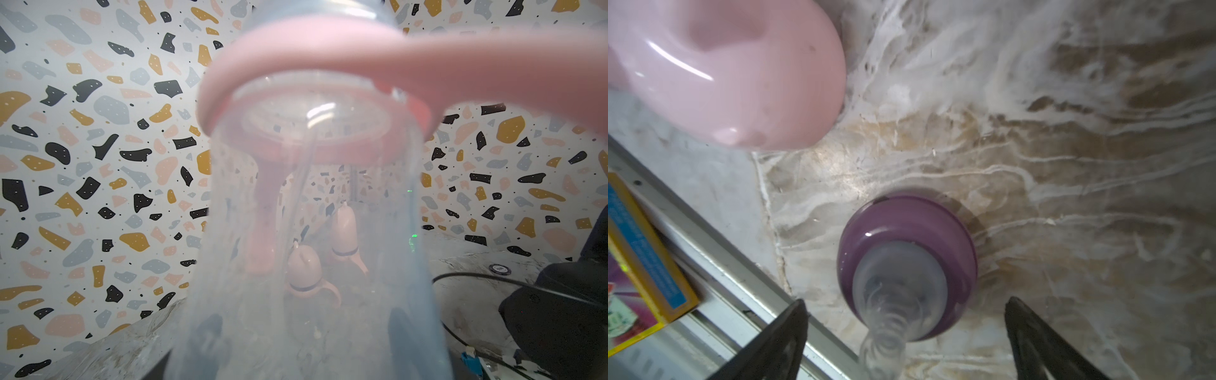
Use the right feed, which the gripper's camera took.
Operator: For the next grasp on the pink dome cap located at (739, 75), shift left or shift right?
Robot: That's left.
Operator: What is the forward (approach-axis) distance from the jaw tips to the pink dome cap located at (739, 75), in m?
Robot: Something like 0.005 m.
